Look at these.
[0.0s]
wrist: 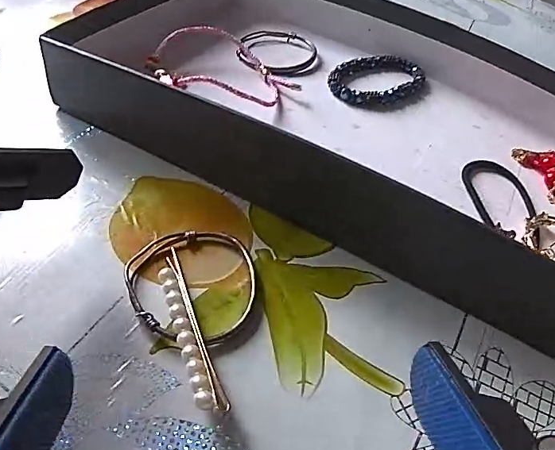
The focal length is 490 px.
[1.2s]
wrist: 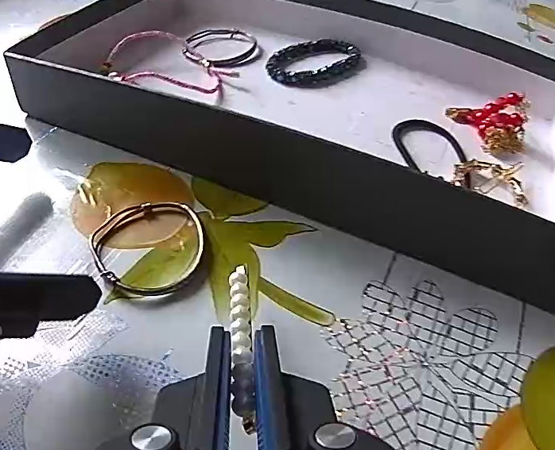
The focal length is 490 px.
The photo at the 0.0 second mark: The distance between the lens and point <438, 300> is 17.7 centimeters.
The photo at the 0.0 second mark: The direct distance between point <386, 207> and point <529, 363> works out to 8.2 centimeters.
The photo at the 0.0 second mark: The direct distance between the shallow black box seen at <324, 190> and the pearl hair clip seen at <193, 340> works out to 6.9 centimeters.
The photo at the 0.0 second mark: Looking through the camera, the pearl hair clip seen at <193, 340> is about 15.1 centimeters away.
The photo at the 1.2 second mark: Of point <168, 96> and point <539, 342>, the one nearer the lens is point <539, 342>.
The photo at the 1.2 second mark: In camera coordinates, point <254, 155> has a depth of 19.4 centimeters.
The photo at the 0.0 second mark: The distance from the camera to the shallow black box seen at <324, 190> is 17.3 centimeters.
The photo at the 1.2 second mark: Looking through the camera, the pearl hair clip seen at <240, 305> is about 14.5 centimeters away.
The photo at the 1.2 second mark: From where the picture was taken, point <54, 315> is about 13.5 centimeters away.
